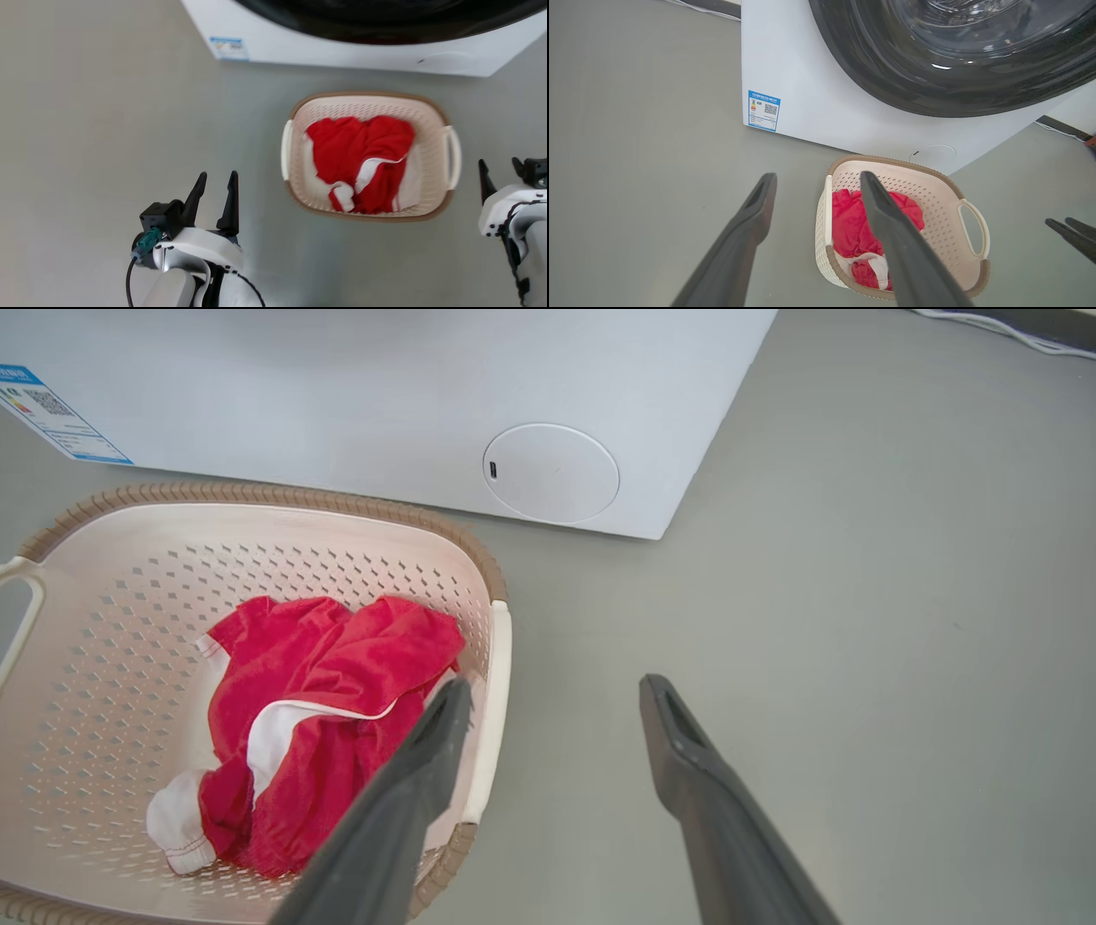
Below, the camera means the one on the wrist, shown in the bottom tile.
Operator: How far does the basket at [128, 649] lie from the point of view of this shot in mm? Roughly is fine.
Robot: 266
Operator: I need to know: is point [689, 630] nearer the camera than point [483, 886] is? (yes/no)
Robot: no
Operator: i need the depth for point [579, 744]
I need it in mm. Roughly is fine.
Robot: 324
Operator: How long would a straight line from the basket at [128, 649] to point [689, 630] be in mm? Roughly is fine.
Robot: 410
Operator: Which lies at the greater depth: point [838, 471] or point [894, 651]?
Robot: point [838, 471]
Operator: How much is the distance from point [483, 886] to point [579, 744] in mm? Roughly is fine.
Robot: 118
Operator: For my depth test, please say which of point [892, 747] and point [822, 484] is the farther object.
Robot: point [822, 484]
